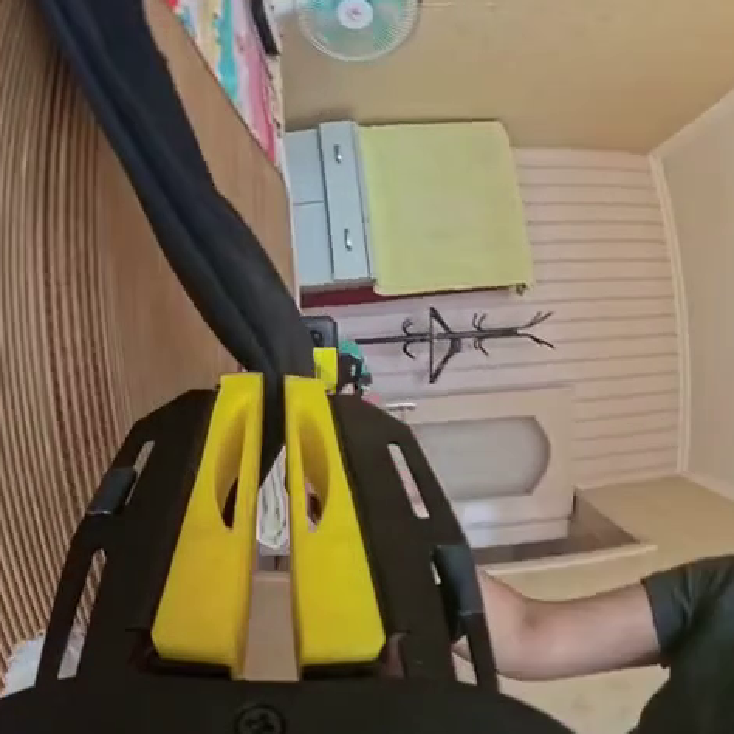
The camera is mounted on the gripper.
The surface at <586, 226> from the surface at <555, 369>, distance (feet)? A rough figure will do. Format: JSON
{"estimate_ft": 3}

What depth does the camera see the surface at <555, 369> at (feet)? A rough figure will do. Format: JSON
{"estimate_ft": 8}

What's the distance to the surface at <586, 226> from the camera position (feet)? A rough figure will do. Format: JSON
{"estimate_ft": 8}

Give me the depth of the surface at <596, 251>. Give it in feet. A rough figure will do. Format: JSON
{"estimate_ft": 8}

